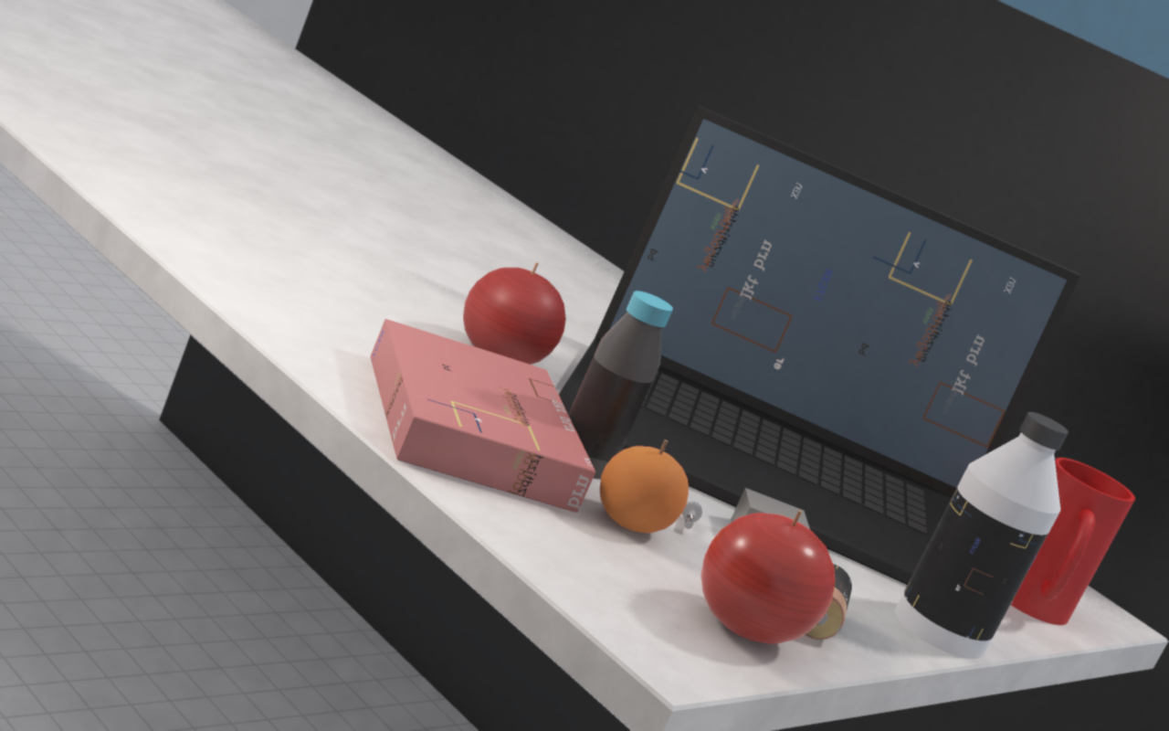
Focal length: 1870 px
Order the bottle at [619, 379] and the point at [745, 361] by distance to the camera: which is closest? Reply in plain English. The bottle at [619, 379] is closer to the camera.
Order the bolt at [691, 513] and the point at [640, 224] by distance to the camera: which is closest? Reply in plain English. The bolt at [691, 513] is closer to the camera.
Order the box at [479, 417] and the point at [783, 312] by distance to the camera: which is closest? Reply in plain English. The box at [479, 417] is closer to the camera.
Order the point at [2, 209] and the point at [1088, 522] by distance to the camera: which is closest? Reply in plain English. The point at [1088, 522] is closer to the camera.
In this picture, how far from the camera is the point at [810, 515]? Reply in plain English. About 4.6 ft from the camera.
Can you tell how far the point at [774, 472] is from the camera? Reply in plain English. Estimated at 4.8 ft.
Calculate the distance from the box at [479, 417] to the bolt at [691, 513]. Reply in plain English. I get 0.6 ft.
